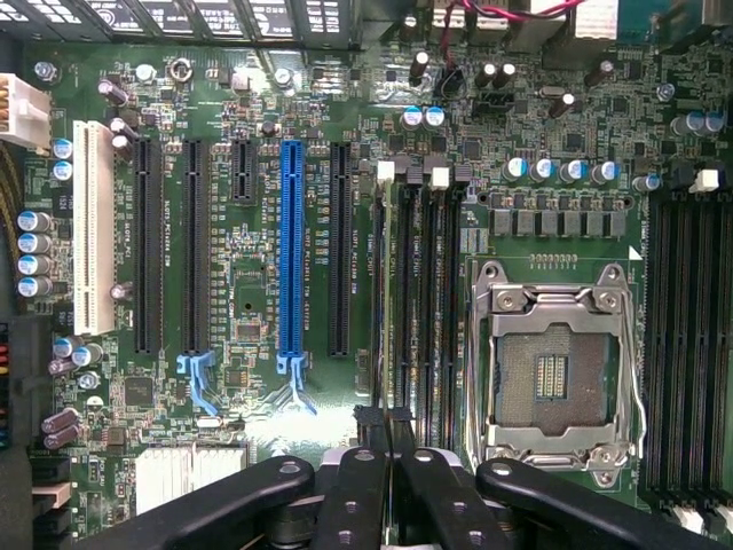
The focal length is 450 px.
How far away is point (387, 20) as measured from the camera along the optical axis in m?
0.193

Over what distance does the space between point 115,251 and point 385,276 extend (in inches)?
4.65

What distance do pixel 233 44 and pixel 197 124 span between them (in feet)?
0.124

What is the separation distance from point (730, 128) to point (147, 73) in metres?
0.264

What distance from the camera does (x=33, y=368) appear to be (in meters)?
0.181

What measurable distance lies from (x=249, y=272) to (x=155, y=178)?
0.183 feet

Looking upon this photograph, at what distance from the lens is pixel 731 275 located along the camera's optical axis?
0.205 metres

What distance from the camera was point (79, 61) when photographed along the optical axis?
192 mm

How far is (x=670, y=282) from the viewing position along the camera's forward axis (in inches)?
8.06

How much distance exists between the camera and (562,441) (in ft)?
0.662

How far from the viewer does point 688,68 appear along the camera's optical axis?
0.672 ft

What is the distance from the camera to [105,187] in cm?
18.8

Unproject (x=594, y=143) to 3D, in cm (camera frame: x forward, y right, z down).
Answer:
(20.3, 10.4, -6.2)

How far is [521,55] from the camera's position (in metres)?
0.200

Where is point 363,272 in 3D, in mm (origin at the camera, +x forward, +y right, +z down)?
(201, -1, -4)

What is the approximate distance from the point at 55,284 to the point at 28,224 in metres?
0.027

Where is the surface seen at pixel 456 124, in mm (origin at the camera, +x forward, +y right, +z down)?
(200, 40, -69)

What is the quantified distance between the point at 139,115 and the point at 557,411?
0.227 meters
